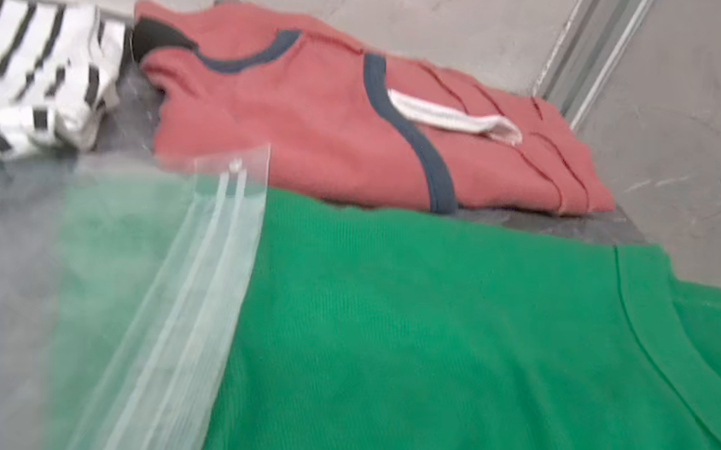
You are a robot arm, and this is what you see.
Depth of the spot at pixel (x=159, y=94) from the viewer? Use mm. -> 324 millimetres
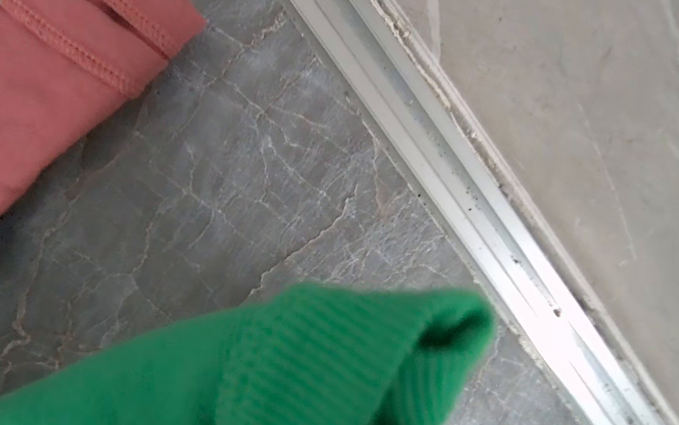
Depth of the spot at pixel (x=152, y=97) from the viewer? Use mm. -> 192 millimetres
